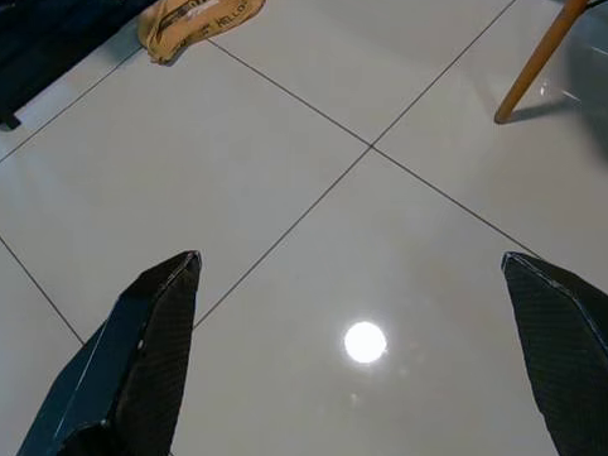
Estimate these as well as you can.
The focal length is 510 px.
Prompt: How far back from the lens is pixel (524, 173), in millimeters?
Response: Looks like 870 mm.

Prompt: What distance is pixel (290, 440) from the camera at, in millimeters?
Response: Its depth is about 742 mm.

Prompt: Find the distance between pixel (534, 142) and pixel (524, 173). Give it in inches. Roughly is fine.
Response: Straight line: 3 in.

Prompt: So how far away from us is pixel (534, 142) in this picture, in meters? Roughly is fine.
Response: About 0.89 m.

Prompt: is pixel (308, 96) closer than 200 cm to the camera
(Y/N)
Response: Y.

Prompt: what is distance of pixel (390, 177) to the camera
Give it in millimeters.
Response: The camera is 895 mm from pixel (390, 177).

